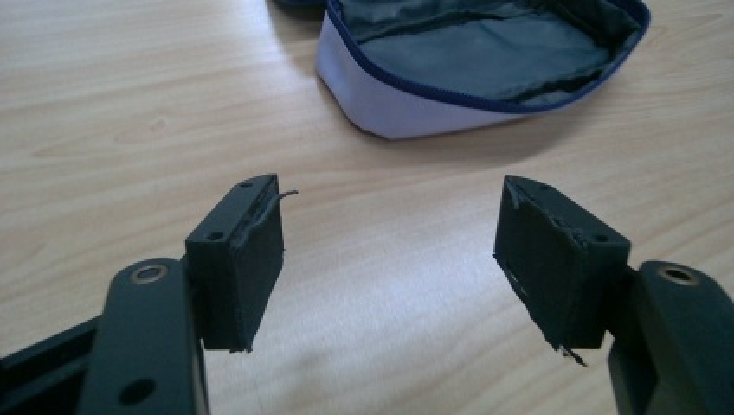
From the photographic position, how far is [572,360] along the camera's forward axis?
6.27 inches

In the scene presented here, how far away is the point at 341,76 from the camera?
21.5 cm

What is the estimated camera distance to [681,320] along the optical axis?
58mm

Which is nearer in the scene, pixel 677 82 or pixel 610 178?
pixel 610 178

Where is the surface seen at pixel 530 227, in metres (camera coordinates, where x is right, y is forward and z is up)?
(0.040, 0.091, -0.005)

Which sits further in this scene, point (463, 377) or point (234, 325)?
point (463, 377)

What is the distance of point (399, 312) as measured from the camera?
0.544ft

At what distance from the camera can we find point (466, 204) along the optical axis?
7.93 inches

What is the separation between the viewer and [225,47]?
26.3 centimetres

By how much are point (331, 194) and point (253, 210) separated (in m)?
0.11

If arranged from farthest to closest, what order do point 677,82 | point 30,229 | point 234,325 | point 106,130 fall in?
point 677,82, point 106,130, point 30,229, point 234,325

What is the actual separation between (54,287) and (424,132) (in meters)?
0.19

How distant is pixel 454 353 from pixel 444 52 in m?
0.20

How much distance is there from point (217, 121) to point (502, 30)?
0.22 metres

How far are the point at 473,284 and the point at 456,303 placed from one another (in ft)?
0.04

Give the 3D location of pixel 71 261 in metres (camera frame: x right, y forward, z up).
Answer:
(-0.133, 0.168, -0.025)

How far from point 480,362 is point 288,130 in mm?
159

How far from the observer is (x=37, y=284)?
0.529 feet

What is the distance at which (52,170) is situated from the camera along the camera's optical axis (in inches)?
7.65

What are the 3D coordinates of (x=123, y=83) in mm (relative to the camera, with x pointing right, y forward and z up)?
(-152, 234, 78)

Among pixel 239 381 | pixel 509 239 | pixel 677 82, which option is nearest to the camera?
pixel 509 239

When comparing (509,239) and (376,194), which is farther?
(376,194)

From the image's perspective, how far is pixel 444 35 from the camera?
0.28 meters
